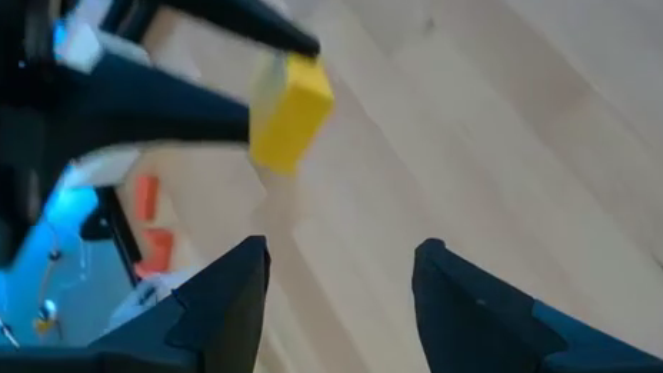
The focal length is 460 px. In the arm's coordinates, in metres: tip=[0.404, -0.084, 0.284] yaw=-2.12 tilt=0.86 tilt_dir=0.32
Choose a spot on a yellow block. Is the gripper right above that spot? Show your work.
Yellow block: at (290, 105)
Spot straight below the gripper: (585, 256)
Gap right in the picture ≈ -0.021 m
Gap up in the picture ≈ 0.044 m
Picture right, in the arm's axes = (cos(yaw), sin(yaw)) = (cos(-2.12), sin(-2.12)) = (-0.522, -0.853)
Picture up, in the arm's axes = (-sin(yaw), cos(yaw)) = (0.853, -0.522)
Move = gap right × picture right + gap up × picture up = -0.021 × (-0.522, -0.853) + 0.044 × (0.853, -0.522) = (0.048, -0.005) m
Goal = tip + move = (0.404, -0.084) + (0.048, -0.005) = (0.452, -0.089) m
Length of the move = √(0.048² + (-0.005)²) = 0.048 m
Lined up (within 0.02 m)? 0.048 ≥ 0.02, so no
